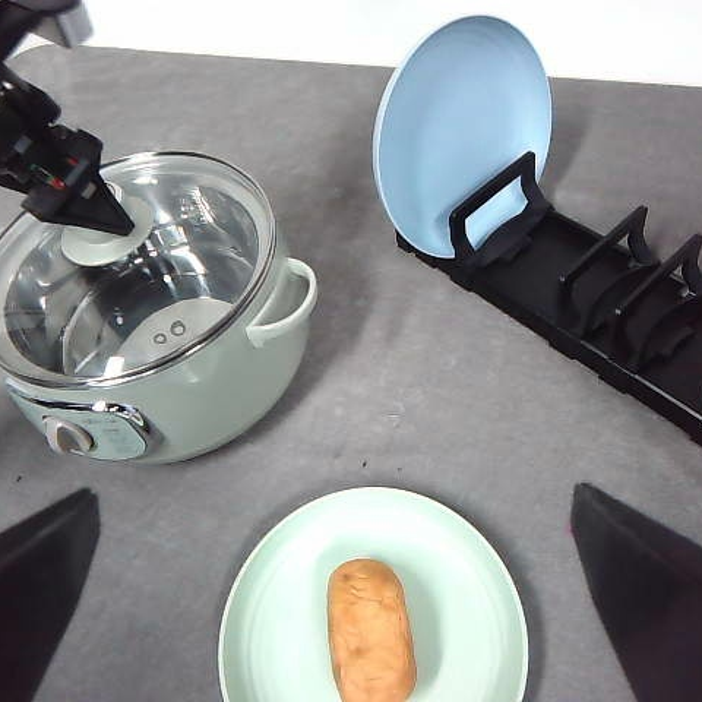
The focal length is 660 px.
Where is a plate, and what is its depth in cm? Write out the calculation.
Position in the image: (464, 108)
Edge pixels: (381, 200), (537, 58)
Apparent size = √((537 − 381)² + (200 − 58)²) = 211 px
Real size ≈ 19.0 cm
Distance = focal length × real size ÷ apparent size = 660 × 19.0 ÷ 211 = 59.4 cm
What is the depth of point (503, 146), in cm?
60.9
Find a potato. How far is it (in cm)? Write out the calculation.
Position in the image: (370, 629)
Edge pixels: (329, 636), (408, 627)
Apparent size = √((408 − 329)² + (636 − 627)²) = 80 px
Real size ≈ 4.8 cm
Distance = focal length × real size ÷ apparent size = 660 × 4.8 ÷ 80 = 39.6 cm
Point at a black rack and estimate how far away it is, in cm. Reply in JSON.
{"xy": [642, 303], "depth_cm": 53.9}
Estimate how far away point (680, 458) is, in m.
0.49
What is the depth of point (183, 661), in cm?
46.1
